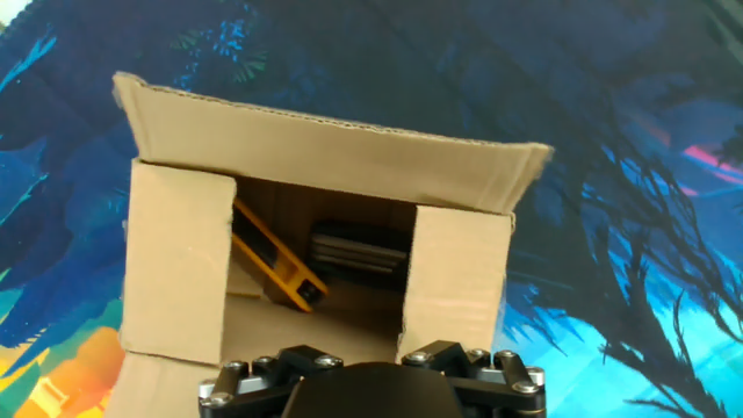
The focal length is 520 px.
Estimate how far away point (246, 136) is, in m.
0.250
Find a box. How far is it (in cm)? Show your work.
Location: (314, 167)
Opposite edges: (128, 245), (506, 256)
Size in pixels = √((506 − 128)² + (256 − 245)²) = 378 px
True size ≈ 20.7 cm
Distance = focal length × true size ÷ size in pixels = 520 × 20.7 ÷ 378 = 28.5 cm
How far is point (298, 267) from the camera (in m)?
0.406
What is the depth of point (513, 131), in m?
0.435
